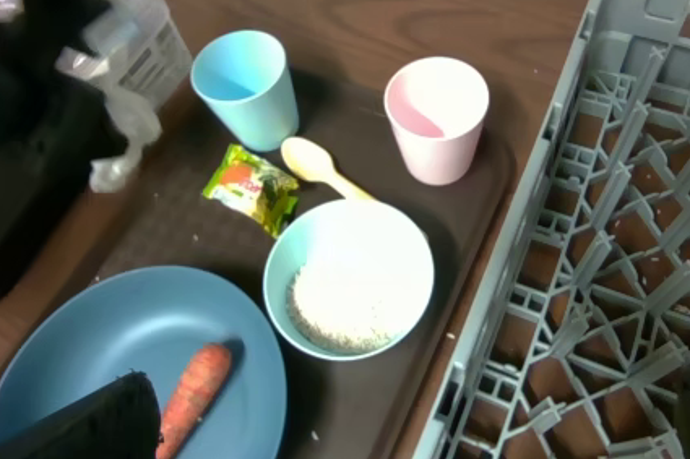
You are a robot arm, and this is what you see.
[request] If the gripper was sweeping rightward in the camera view to line up with the carrot and stopped now, which describes its error, overshot or stopped short?
[reply] overshot
[request] After flipping this image so left swaps with right, is the carrot on the left or right?
[reply] right
